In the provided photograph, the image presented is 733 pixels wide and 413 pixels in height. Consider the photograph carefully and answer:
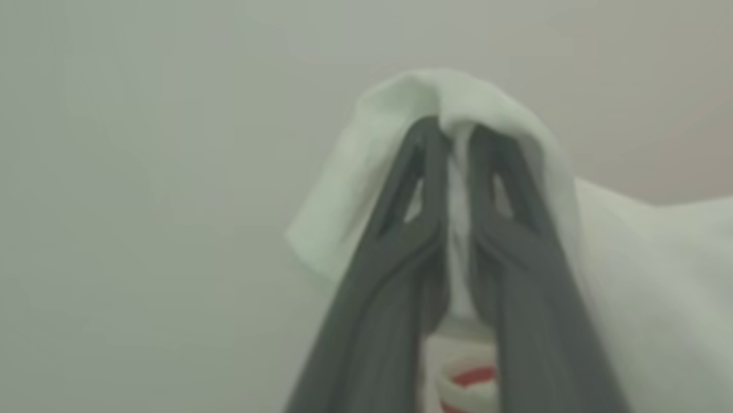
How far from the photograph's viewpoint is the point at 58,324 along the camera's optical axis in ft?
1.14

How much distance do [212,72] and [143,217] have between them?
0.07m

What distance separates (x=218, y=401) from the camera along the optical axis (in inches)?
13.71

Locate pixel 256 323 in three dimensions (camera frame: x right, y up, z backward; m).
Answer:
(-0.050, -0.053, -0.336)

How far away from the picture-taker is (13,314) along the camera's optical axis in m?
0.35

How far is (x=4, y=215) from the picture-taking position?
1.105 ft

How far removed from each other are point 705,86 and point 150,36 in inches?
10.53

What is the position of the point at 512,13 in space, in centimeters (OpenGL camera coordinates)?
(7.2, 9.5, -30.9)

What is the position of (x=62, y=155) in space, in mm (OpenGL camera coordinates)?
(-138, 25, -327)

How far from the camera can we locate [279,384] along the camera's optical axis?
13.51 inches

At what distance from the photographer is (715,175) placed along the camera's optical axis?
30.0 centimetres

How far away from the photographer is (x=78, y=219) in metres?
0.33

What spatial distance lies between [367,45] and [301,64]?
3.2cm

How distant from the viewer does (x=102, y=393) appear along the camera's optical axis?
0.35 metres

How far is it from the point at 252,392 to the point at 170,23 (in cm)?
18.0

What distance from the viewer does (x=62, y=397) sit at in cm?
35.6

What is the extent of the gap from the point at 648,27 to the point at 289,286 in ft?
0.71
